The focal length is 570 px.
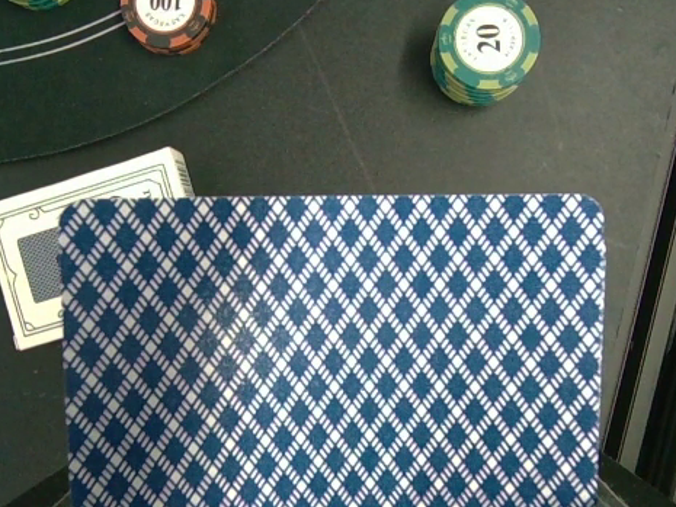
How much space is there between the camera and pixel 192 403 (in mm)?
63

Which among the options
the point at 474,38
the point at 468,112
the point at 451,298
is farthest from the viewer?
the point at 468,112

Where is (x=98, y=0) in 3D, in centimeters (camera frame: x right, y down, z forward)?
(-10.9, -11.5, 25.8)

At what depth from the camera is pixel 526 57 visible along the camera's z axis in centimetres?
22.2

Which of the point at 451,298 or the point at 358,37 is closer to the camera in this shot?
the point at 451,298

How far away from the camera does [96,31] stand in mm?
258

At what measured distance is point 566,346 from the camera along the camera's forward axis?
65mm

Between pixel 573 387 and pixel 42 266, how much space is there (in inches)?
9.18

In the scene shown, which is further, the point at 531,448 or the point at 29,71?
the point at 29,71

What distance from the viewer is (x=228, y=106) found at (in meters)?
0.256

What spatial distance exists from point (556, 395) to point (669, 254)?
0.738ft

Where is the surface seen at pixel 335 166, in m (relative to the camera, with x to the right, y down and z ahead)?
(-0.001, -0.039, 0.254)

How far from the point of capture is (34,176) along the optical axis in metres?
0.261

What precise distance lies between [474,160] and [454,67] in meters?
0.044

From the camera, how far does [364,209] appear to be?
0.066 m

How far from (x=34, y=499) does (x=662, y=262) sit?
0.263 meters

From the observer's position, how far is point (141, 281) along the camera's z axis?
0.062 metres
